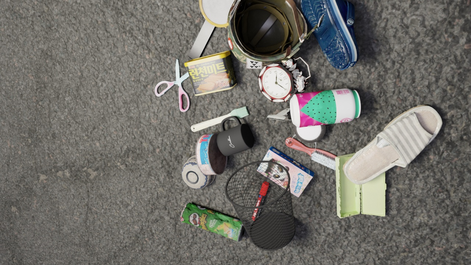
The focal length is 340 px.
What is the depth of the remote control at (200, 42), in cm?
100.7
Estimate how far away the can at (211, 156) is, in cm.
104.8
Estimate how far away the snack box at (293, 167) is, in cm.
102.7
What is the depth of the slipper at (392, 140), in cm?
86.5
